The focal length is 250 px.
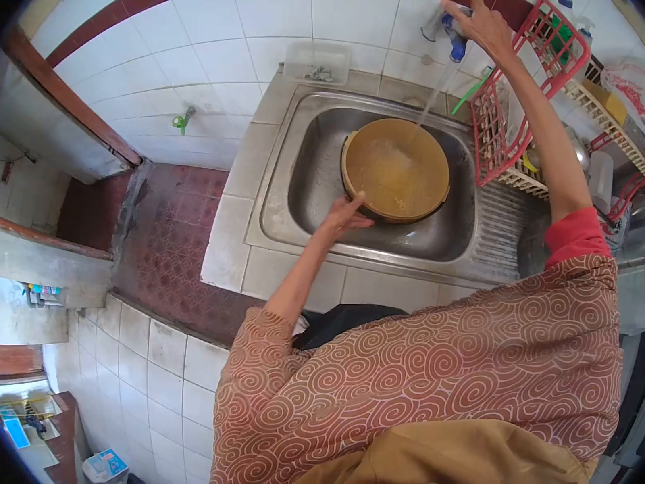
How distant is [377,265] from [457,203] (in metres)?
0.319

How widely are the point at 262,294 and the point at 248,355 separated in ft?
0.651

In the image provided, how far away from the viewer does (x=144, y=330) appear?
123.4cm

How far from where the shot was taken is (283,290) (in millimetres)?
376

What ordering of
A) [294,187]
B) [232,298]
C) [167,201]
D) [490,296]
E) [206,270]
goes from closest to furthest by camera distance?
[490,296]
[206,270]
[294,187]
[232,298]
[167,201]

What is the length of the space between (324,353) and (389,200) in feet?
1.485

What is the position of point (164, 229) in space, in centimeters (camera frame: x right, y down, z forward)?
(-109.6, -7.6, 147.3)

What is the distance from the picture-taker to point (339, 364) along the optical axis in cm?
25.4

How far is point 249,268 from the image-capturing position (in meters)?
0.484

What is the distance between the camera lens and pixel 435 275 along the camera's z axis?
476mm

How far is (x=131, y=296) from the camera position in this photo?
1366 mm

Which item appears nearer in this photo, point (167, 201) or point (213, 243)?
point (213, 243)

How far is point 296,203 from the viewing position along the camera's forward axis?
57.3 centimetres

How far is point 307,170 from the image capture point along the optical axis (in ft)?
2.030

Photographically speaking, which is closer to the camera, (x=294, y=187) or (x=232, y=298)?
(x=294, y=187)

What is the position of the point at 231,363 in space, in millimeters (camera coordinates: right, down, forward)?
(-118, 157, 277)

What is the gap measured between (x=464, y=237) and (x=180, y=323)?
5.286ft

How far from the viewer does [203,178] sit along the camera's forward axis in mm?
1539

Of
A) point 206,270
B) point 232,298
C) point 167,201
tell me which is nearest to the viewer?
point 206,270

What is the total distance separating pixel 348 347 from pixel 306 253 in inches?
7.12

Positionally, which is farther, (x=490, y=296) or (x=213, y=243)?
(x=213, y=243)

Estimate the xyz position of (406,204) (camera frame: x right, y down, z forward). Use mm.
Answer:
(215, -95, 605)

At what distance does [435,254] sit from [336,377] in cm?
44.6
